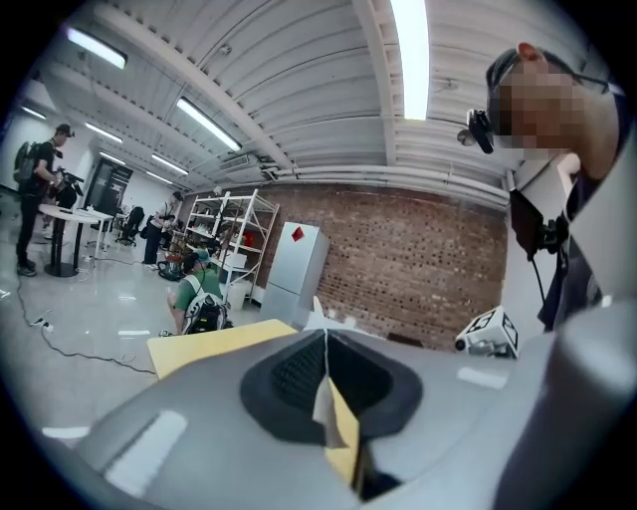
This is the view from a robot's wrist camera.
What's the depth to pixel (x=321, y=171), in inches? Roughly 88.8 in.
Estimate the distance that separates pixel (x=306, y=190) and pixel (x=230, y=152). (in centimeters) 177.7 cm
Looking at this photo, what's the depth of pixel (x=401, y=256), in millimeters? Estimated at 1877 mm.
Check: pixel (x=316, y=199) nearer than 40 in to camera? No
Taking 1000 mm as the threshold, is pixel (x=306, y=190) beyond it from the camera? Yes
